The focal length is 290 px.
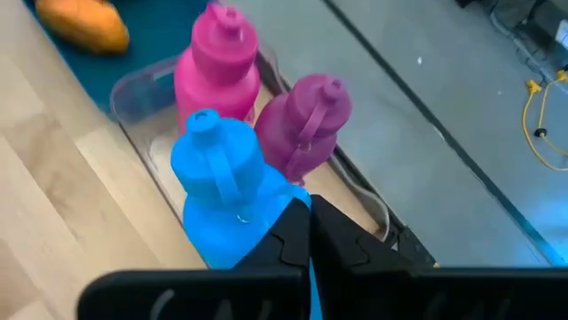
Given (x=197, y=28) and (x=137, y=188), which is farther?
(x=137, y=188)

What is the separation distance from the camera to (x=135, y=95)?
0.926 feet

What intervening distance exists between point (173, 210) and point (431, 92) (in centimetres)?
184.1

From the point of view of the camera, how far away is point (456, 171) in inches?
63.84

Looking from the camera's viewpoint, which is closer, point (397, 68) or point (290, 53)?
point (290, 53)

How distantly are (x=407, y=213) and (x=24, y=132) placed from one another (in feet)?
4.83

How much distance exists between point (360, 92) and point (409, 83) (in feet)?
1.23

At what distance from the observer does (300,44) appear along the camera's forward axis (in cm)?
157.3

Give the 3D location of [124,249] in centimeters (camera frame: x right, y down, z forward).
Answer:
(-15.9, 9.2, 28.9)

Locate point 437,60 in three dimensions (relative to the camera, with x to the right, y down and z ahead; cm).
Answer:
(101.5, -63.8, 188.3)

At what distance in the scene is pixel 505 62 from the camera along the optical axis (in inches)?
83.44

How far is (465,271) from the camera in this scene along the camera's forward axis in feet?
0.12

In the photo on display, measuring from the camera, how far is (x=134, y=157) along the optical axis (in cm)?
32.7

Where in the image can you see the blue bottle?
[226, 190]

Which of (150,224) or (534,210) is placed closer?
(150,224)

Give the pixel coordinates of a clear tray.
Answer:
(134,92)

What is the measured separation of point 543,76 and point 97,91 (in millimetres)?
2976

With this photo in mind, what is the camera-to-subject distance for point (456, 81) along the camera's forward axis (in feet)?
6.15

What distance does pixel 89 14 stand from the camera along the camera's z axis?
12.41 inches
